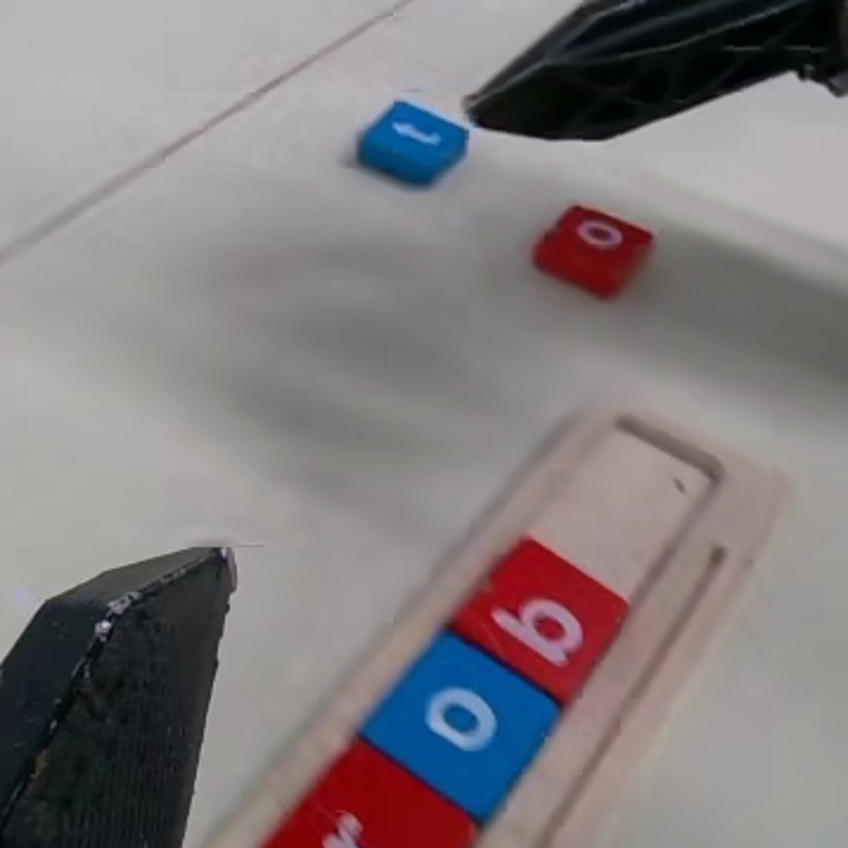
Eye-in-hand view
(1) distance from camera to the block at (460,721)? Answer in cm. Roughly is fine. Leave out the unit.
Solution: 19
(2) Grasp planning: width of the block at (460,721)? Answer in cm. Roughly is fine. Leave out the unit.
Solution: 3
